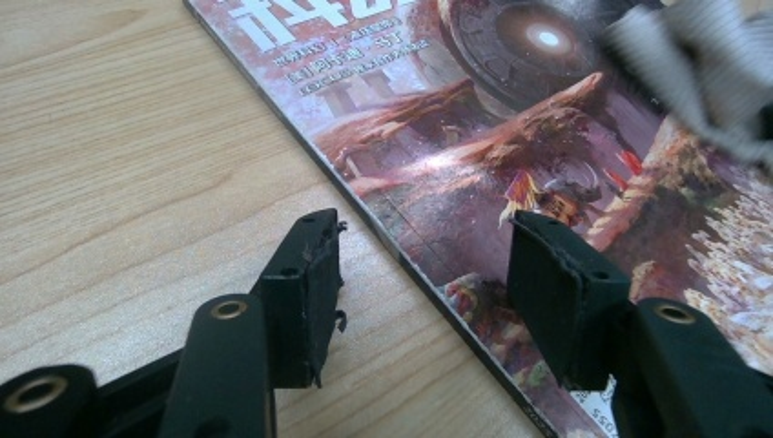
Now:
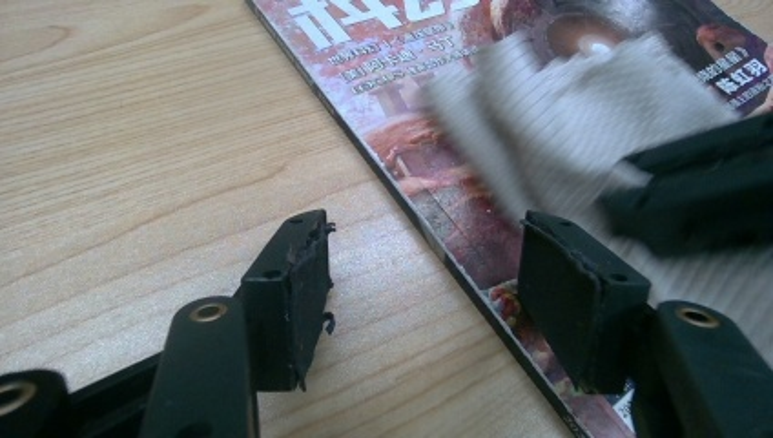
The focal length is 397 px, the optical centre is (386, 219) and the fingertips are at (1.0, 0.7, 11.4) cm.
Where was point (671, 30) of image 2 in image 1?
[614, 18]
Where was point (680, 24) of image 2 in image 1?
[622, 12]
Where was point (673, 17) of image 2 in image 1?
[614, 5]
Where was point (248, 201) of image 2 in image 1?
[193, 213]
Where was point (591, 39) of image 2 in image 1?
[539, 28]
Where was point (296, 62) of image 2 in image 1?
[239, 66]
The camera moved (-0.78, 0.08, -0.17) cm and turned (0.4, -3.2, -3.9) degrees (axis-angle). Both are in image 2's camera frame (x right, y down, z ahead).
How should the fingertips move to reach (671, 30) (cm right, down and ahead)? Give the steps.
In image 1: (614, 18)
Lens distortion: small
Corrected for the turn = (614, 18) rotated by (-0.4, 3.2, 3.9) degrees = (657, 32)
Disparity in x = 657 − 671 = -14 px
Pixels from centre = 657 − 386 = 271 px
Depth = (focal length × move right − pixels from centre × move ahead) ÷ disparity = (397 × (-0.78) − 271 × (-0.17)) ÷ (-14) = (-309.66 − (-46.07)) ÷ (-14) = -263.59 ÷ (-14) = 18.8 cm
Right of the camera ≈ 13.6 cm
Down from the camera ≈ -9.1 cm
From the fingertips = (right, down, depth) − fingertips = (13.6, -9.1, 18.8) − (1.0, 0.7, 11.4) = (12.6, -9.8, 7.4) cm
Between the fingers? no
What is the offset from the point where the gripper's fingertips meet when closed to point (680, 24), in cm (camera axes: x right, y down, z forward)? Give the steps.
In image 1: (622, 12)
Lens distortion: small
Corrected for the turn = (622, 12) rotated by (-0.4, 3.2, 3.9) degrees = (666, 26)
Disparity in x = 666 − 680 = -14 px
Pixels from centre = 666 − 386 = 280 px
Depth = (focal length × move right − pixels from centre × move ahead) ÷ disparity = (397 × (-0.78) − 280 × (-0.17)) ÷ (-14) = (-309.66 − (-47.6)) ÷ (-14) = -262.06 ÷ (-14) = 18.7 cm
Right of the camera ≈ 14.0 cm
Down from the camera ≈ -9.3 cm
From the fingertips = (right, down, depth) − fingertips = (14.0, -9.3, 18.7) − (1.0, 0.7, 11.4) = (13.0, -10.0, 7.3) cm
Between the fingers? no
